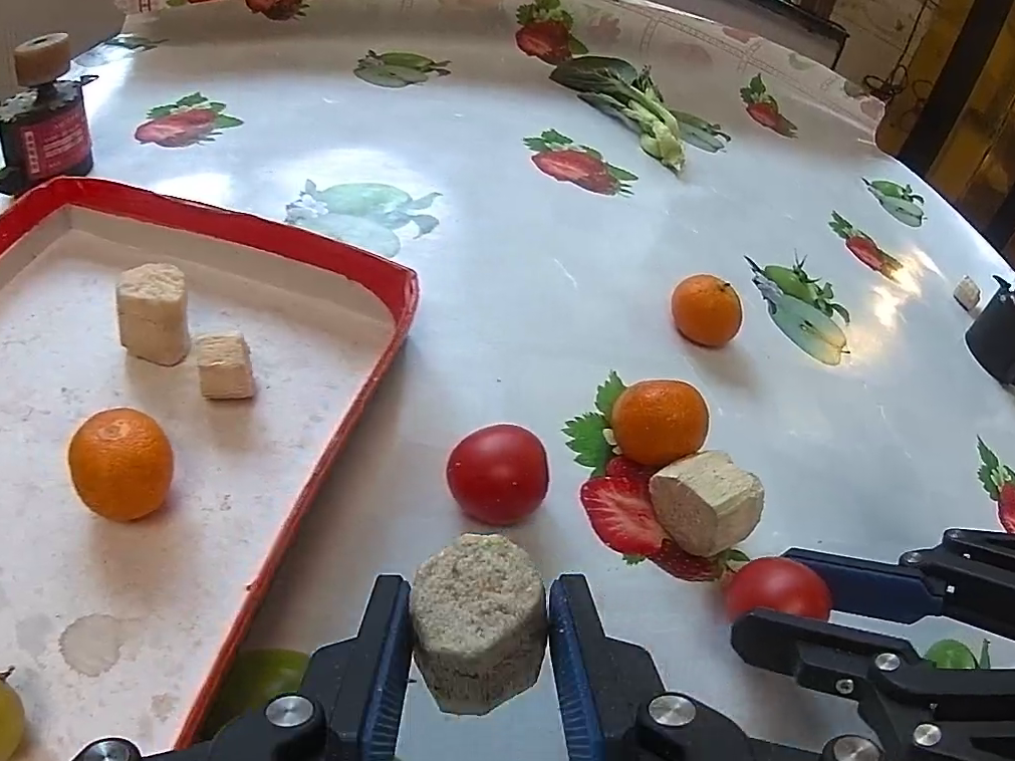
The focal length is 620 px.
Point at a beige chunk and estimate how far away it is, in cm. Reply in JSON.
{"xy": [477, 635], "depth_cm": 10.4}
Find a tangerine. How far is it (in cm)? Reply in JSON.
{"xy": [120, 464], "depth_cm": 15.8}
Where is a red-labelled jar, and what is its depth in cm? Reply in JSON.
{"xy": [43, 128], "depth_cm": 24.8}
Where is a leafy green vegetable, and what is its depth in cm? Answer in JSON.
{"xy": [641, 102], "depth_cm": 44.7}
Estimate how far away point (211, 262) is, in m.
0.25
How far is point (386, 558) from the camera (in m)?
0.19
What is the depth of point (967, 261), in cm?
45.2
